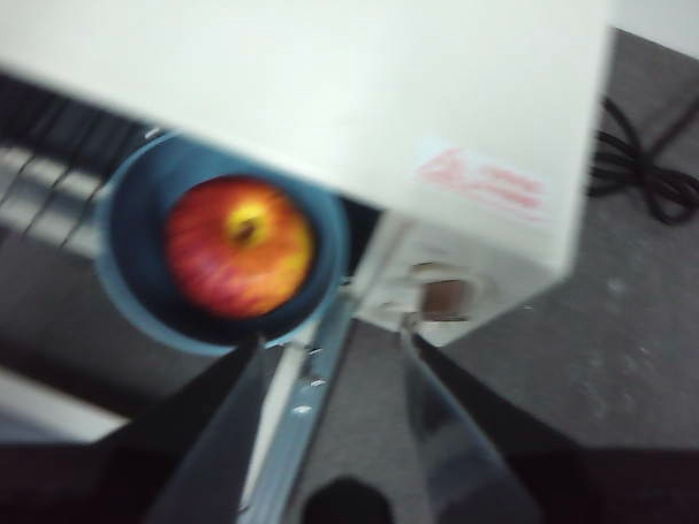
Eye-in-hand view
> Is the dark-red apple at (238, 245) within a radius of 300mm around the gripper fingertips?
yes
